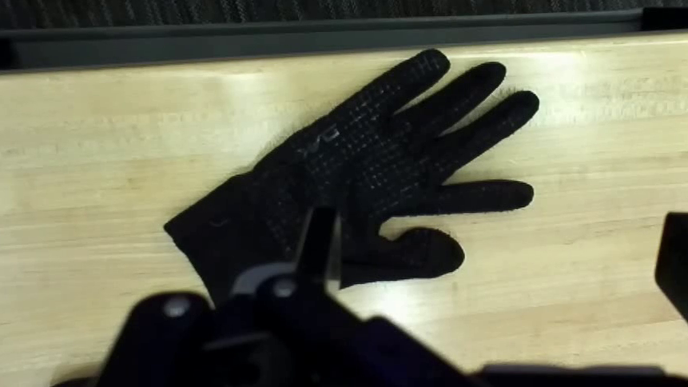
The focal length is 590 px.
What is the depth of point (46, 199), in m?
0.345
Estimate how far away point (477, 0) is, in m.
1.171
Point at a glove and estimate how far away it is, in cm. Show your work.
Position in the image: (367, 163)
Edge pixels: (321, 118), (427, 277)
Size in the image = √((427 − 321)² + (277 − 118)²) = 191 px
Actual size ≈ 12.1 cm
Distance = focal length × actual size ÷ size in the image = 590 × 12.1 ÷ 191 = 37.4 cm
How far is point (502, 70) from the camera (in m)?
0.352
